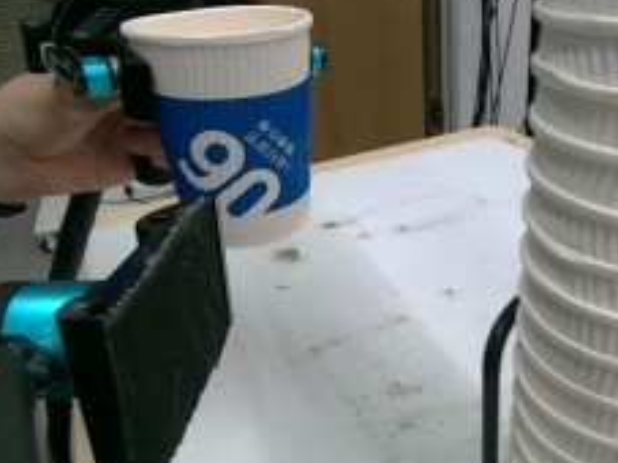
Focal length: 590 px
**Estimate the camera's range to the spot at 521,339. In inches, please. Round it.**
The depth is 8 inches.

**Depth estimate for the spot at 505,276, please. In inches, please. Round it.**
I'd estimate 18 inches.

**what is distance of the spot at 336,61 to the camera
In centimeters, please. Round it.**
I'd estimate 209 centimeters.

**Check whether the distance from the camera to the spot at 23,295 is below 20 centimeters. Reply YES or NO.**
YES.

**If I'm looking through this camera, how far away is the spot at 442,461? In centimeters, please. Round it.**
Close to 31 centimeters.

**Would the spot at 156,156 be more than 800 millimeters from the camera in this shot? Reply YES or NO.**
NO.

